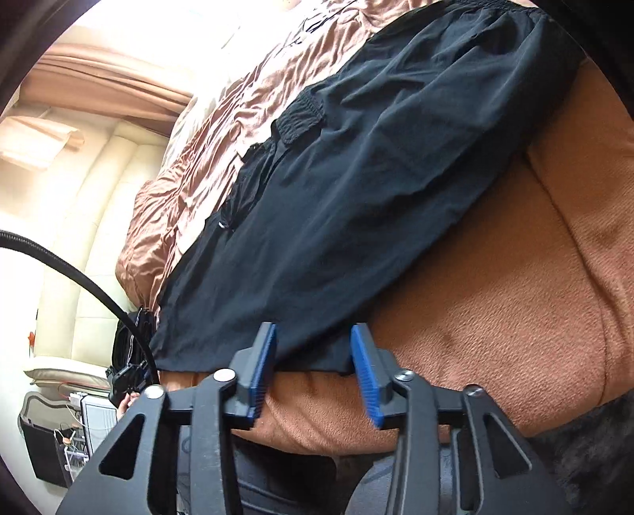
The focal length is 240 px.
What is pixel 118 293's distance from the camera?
33.16 inches

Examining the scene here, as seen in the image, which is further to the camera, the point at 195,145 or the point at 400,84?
the point at 195,145

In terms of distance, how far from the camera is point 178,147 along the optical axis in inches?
32.42

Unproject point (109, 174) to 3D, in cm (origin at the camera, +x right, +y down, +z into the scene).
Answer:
(-112.3, -52.9, 97.2)

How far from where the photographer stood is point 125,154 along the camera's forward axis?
3.527 feet

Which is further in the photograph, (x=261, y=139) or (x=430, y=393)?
(x=261, y=139)

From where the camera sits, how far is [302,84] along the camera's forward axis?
0.294 metres

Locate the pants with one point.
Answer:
(357, 178)

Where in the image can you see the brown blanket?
(515, 317)

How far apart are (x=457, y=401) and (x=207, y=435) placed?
0.076 meters

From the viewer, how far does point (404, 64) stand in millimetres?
122

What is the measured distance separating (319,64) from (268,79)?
0.144m

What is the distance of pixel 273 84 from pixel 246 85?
26.5 cm

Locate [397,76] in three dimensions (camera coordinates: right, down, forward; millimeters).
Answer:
(57, -130, 124)

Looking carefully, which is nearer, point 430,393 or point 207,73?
point 430,393

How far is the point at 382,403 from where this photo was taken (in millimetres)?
68

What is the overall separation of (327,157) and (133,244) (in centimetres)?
73.4

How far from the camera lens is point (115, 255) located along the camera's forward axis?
0.890m

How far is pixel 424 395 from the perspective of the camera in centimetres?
6.4
